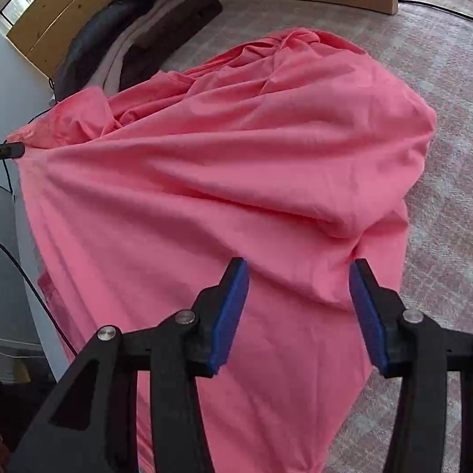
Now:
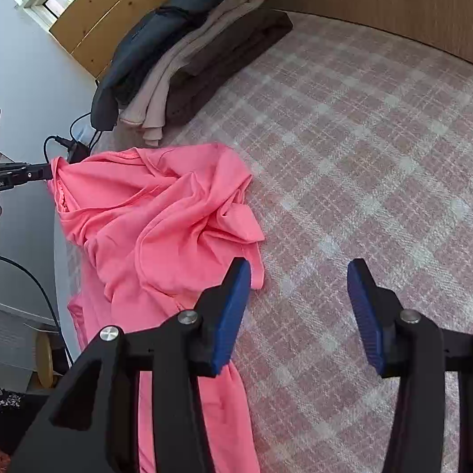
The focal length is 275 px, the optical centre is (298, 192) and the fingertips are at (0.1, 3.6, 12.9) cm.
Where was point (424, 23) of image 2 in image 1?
out of view
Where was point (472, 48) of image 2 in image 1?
out of view
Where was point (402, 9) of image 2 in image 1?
out of view
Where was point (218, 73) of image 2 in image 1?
[163, 48]
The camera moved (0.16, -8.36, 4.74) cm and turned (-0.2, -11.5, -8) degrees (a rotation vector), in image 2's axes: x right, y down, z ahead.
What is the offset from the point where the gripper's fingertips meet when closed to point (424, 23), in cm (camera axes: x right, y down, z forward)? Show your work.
Same point in image 1: out of view, so can't triangulate
Depth ≈ 20.5 cm
Right of the camera ≈ 12.1 cm
Down from the camera ≈ -16.0 cm
Offset = (right, down, depth) - fingertips = (12.1, -16.0, 20.5) - (0.1, 3.6, 12.9) = (12.0, -19.6, 7.6) cm
Between the fingers? no
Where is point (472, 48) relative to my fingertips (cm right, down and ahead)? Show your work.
Same point in image 1: out of view, so can't triangulate
Depth ≈ 18.1 cm
Right of the camera ≈ 15.4 cm
Down from the camera ≈ -12.7 cm
Offset = (right, down, depth) - fingertips = (15.4, -12.7, 18.1) - (0.1, 3.6, 12.9) = (15.3, -16.3, 5.2) cm
Between the fingers? no
